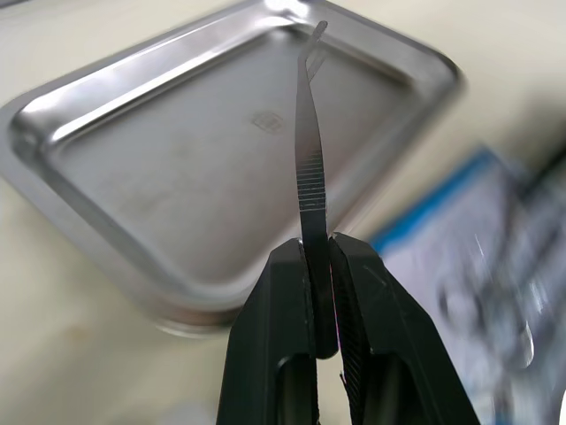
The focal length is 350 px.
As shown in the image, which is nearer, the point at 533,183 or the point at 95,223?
the point at 95,223

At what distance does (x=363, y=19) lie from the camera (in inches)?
13.66

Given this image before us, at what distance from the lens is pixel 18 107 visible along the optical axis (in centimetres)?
22.9

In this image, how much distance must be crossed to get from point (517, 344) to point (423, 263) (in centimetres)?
5.9

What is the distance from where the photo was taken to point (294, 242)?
9.1cm

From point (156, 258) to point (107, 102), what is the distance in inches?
5.91

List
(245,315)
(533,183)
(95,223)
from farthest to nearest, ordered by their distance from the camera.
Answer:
(533,183) > (95,223) > (245,315)

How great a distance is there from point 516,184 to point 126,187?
0.859 feet

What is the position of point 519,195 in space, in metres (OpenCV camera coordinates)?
(0.158, -0.011, 0.231)

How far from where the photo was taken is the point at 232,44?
33.8 cm

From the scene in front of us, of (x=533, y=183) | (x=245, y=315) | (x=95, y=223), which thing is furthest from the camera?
(x=533, y=183)

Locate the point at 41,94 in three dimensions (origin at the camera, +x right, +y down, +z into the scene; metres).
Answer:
(-0.169, -0.082, 0.237)

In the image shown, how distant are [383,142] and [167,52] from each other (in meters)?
0.20

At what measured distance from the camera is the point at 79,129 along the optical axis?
0.817 ft

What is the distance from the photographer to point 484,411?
0.15 meters

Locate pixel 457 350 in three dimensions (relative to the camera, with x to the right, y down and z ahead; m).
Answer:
(0.085, 0.067, 0.168)

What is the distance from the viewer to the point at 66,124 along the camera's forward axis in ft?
0.80

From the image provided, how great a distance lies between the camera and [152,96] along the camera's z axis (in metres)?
0.28

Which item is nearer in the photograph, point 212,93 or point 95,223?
point 95,223

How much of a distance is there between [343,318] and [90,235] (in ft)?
0.54

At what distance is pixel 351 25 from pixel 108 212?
29.7 centimetres

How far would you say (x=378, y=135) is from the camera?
26.1cm

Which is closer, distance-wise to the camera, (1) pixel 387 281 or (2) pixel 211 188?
(1) pixel 387 281
